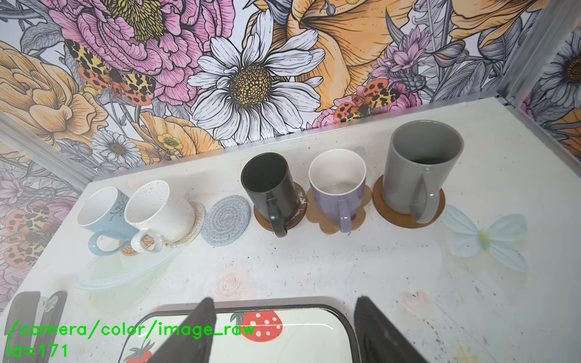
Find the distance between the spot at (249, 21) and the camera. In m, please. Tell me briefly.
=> Looks like 0.372 metres.
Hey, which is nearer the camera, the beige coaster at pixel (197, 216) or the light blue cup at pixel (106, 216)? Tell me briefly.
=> I'd say the light blue cup.
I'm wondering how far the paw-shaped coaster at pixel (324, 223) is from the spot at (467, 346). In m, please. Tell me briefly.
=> They're about 0.229 metres apart.
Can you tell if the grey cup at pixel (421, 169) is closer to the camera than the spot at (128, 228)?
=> yes
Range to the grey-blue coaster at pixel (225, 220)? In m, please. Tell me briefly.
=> The depth is 0.426 metres.
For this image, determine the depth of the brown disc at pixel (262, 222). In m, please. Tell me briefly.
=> The brown disc at pixel (262, 222) sits about 0.395 metres away.
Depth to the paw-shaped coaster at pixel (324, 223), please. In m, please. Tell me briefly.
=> Somewhere near 0.371 metres.
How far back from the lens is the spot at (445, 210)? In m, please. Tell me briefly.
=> Maybe 0.334 metres.
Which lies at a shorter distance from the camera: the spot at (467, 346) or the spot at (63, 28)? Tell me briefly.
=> The nearer one is the spot at (467, 346).
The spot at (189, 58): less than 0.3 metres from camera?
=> no
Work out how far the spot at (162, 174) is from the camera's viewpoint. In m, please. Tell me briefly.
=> Close to 0.577 metres.
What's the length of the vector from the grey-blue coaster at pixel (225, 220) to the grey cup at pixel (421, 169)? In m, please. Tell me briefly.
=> That's roughly 0.350 metres.
